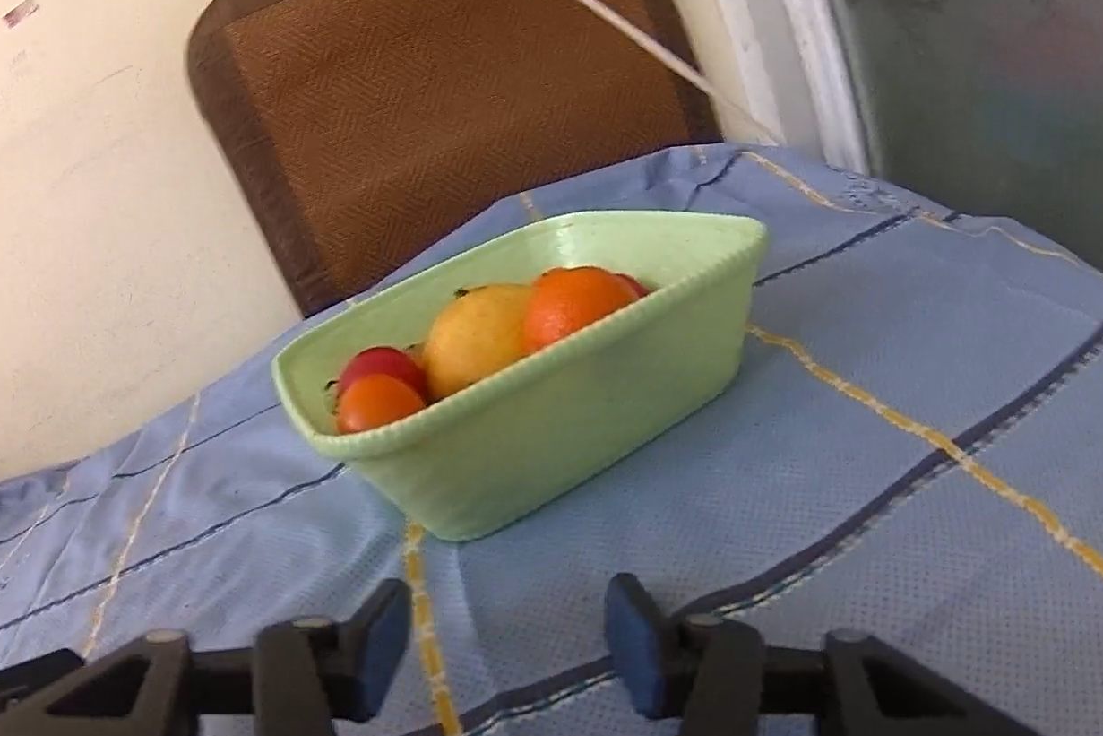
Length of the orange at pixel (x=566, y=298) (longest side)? close to 3.1 centimetres
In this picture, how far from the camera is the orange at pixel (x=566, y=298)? Somewhere near 19.3 centimetres.
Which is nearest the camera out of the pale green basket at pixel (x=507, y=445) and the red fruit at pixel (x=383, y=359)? It looks like the pale green basket is nearer.
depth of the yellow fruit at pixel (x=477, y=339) About 21.8 centimetres from the camera.
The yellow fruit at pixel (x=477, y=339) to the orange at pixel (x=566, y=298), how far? That's roughly 3.8 centimetres.
